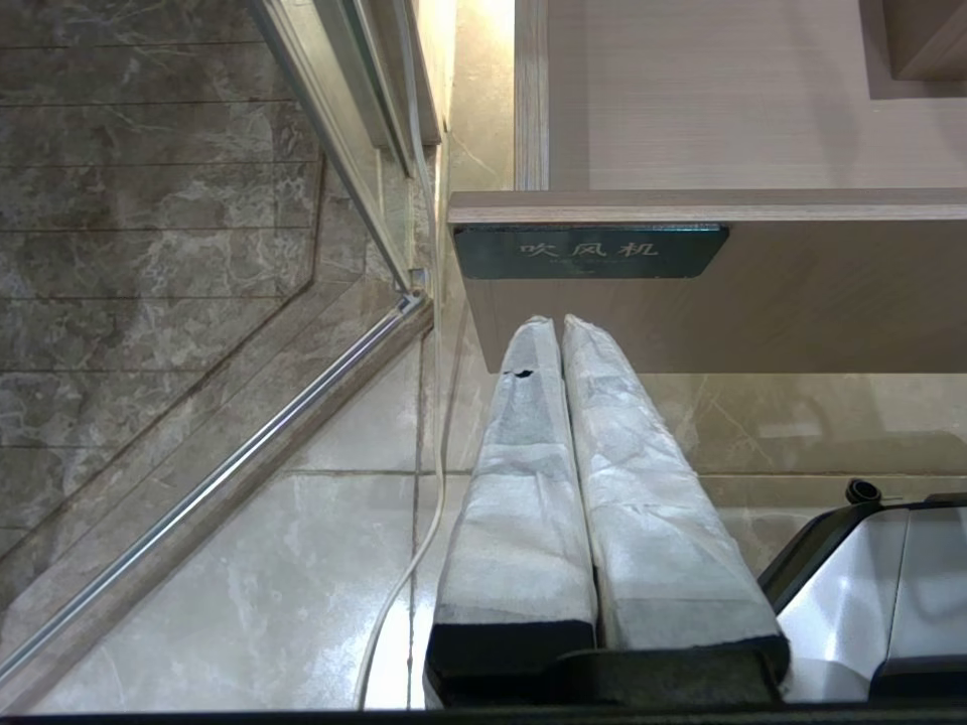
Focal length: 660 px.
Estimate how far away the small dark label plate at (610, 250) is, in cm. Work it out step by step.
Physical size ≈ 10.2 cm
Opposite edges: (456, 252), (719, 250)
Apparent size = √((719 − 456)² + (252 − 250)²) = 263 px
Depth = focal length × physical size / apparent size = 660 × 10.2 / 263 = 25.6 cm
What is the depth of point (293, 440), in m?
0.624
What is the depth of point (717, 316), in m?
0.313
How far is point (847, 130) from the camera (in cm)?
44.7
